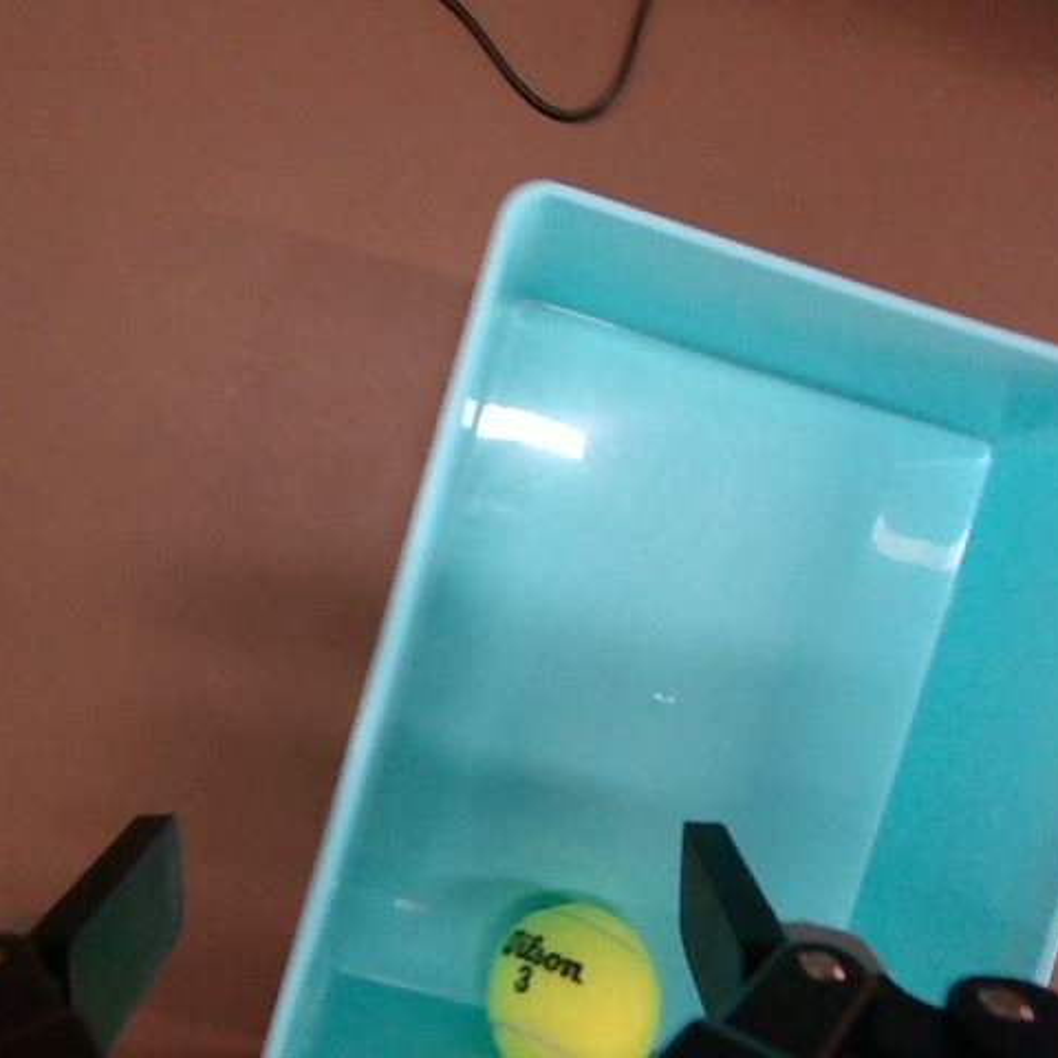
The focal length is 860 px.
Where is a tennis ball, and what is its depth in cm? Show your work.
Pixel: (574, 990)
Edge pixels: (490, 979), (655, 979)
Size in the image = 655 - 490 = 165 px
Real size ≈ 6.3 cm
Distance = focal length * real size / size in the image = 860 * 6.3 / 165 = 32.8 cm
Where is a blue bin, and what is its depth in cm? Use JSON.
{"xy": [790, 552], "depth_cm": 36.8}
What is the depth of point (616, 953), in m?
0.324
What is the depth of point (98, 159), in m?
0.345
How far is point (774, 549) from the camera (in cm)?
36.7
